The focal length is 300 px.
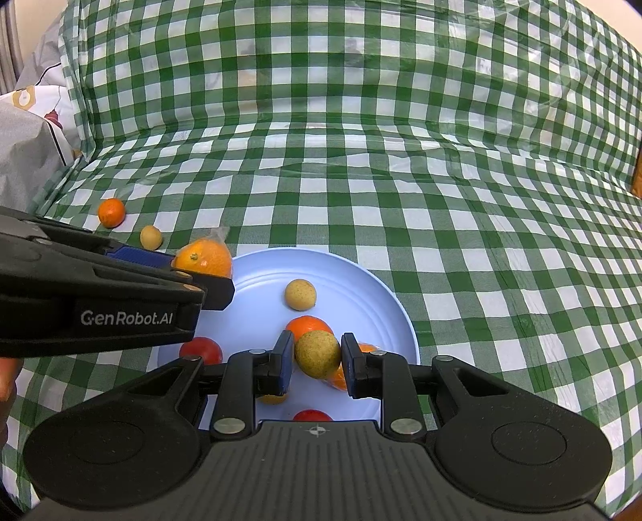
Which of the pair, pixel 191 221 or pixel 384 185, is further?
pixel 384 185

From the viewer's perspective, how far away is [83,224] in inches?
12.93

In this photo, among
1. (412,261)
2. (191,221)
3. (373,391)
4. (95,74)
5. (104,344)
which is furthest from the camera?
(95,74)

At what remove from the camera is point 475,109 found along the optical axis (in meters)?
0.465

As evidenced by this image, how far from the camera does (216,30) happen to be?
0.373 metres

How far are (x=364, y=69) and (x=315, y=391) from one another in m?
0.500

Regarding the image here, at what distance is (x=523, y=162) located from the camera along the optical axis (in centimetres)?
44.1

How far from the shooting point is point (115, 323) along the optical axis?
0.217 feet

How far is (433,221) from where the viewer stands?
1.124ft

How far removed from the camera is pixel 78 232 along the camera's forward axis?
124mm

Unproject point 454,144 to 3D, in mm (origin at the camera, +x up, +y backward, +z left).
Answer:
(216, -455, -238)

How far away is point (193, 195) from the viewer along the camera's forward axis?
0.363 meters

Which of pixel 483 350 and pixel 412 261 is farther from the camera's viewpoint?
pixel 412 261

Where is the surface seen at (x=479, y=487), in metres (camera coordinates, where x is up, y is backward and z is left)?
(-0.038, -0.035, -0.027)

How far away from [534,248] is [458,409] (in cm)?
36.0

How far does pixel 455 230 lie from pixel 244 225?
0.249 m

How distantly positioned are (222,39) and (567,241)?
0.649 metres

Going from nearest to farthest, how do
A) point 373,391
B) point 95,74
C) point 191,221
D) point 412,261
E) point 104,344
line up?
point 104,344 → point 373,391 → point 412,261 → point 191,221 → point 95,74

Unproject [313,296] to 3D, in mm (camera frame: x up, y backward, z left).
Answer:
(-24, -253, 3)

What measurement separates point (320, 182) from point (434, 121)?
0.301 meters

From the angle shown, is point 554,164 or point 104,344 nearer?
point 104,344

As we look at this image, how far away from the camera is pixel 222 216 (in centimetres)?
34.1

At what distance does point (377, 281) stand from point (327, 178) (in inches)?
7.48
